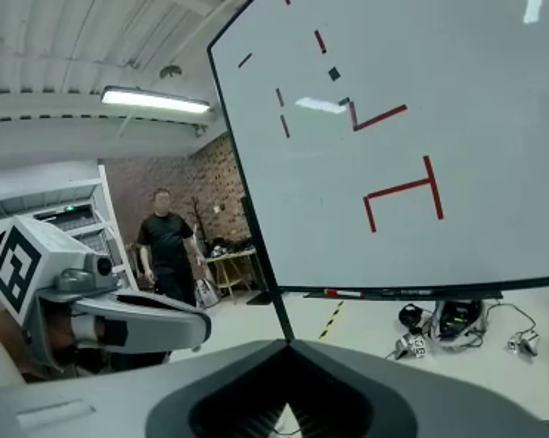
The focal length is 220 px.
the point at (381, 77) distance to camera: 369 mm
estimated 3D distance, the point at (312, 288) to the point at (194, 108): 2467 mm
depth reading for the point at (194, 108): 2331 mm
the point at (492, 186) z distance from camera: 280 mm
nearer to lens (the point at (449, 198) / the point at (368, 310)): the point at (449, 198)
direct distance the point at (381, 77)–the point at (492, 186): 289 mm
